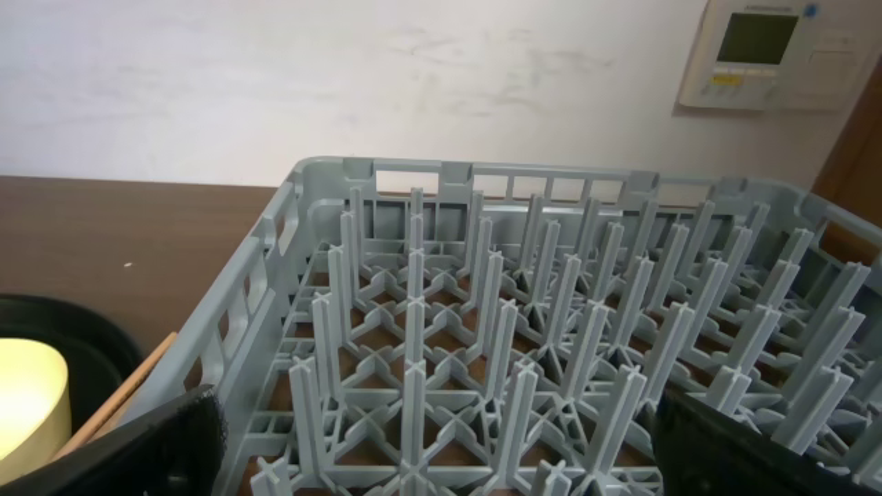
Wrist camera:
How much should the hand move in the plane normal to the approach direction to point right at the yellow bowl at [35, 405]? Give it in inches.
8.5 inches to the left, 4.2 inches down

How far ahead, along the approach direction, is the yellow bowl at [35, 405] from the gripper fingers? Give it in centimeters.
approx. 10.8 centimeters

